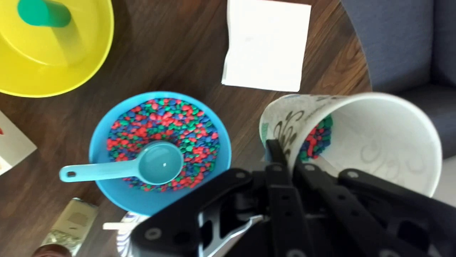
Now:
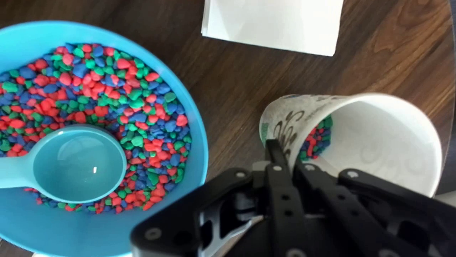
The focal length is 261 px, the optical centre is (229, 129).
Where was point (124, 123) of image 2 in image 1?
[182, 138]
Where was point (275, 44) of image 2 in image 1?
[264, 86]
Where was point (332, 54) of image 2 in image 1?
[298, 90]
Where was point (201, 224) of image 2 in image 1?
on the gripper
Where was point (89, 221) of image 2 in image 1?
[162, 196]
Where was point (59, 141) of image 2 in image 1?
[149, 151]
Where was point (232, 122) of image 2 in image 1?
[240, 133]
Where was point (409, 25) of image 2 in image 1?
[342, 71]
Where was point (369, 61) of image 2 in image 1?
[320, 92]
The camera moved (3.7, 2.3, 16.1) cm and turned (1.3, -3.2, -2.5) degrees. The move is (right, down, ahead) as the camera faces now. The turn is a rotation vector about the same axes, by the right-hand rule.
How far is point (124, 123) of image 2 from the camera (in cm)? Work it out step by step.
Match in image 1: (182, 138)
Lens distortion: small
Without the rotation = (182, 138) rotated by (-1.3, 3.2, 2.5) degrees = (196, 142)
Disparity in x = 196 - 124 = 72 px
Pixels from centre = 196 - 229 = -33 px
Depth = (focal length × move right - pixels from centre × move ahead) / disparity = (261 × 3.7 - (-33) × 16.1) / 72 = (965.7 - (-531.3)) / 72 = 1497 / 72 = 20.8 cm
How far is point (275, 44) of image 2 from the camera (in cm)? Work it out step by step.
Match in image 1: (264, 86)
Lens distortion: small
Without the rotation = (264, 86) rotated by (-1.3, 3.2, 2.5) degrees = (281, 94)
Disparity in y = 94 - 44 = 50 px
Pixels from centre = 94 - 129 = -35 px
Depth = (focal length × move down - pixels from centre × move ahead) / disparity = (261 × 2.3 - (-35) × 16.1) / 50 = (600.3 - (-563.5)) / 50 = 1163.8 / 50 = 23.3 cm
